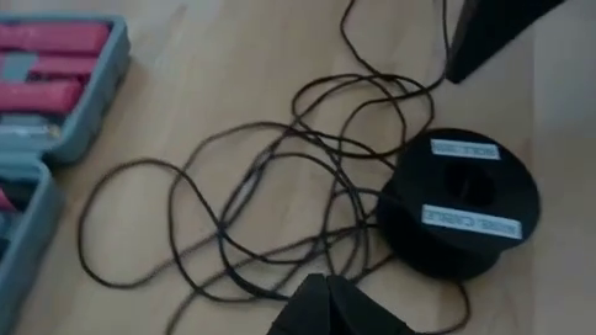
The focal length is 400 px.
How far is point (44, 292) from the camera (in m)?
0.213
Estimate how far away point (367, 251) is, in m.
0.208
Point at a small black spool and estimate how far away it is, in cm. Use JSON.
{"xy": [458, 203], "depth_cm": 17.3}
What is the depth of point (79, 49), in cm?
27.3
